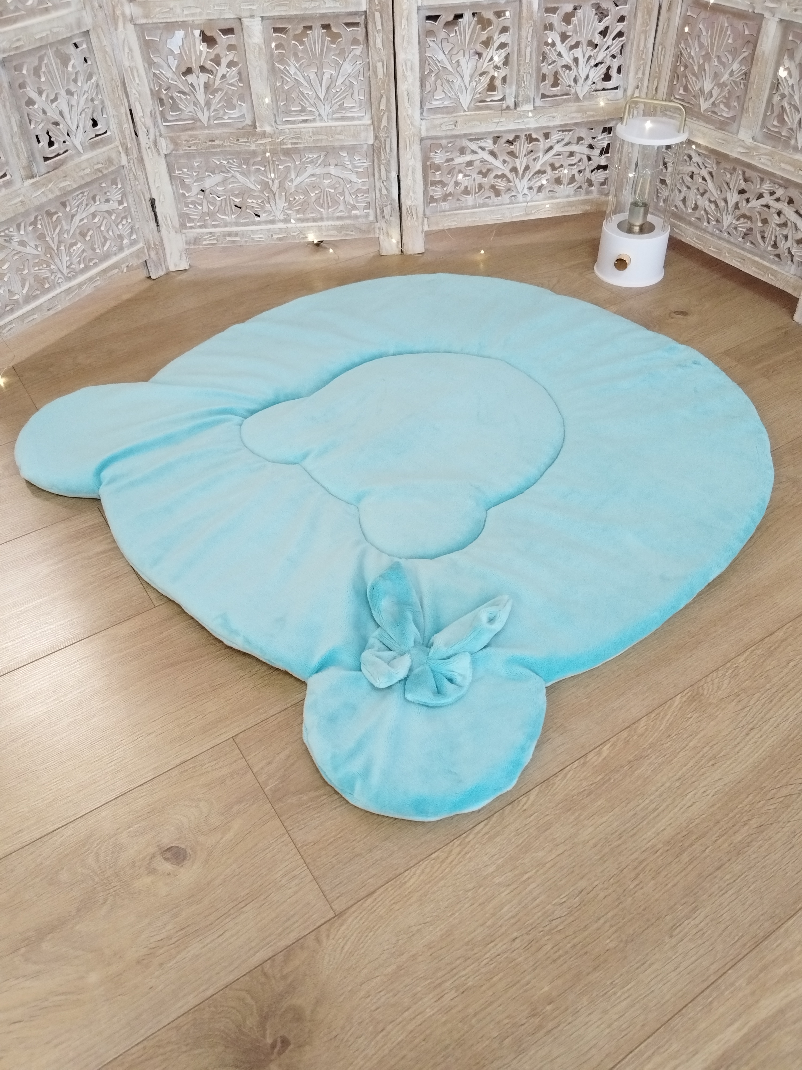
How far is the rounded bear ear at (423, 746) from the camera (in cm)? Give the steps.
Endpoints: (302, 735), (545, 711)
True size ≈ 25.5 cm
Size in the image = sqrt((545 - 302)^2 + (735 - 711)^2) = 244 px
Focal length ≈ 800 px
Distance from the camera = focal length * true size / size in the image = 800 * 25.5 / 244 = 83.6 cm
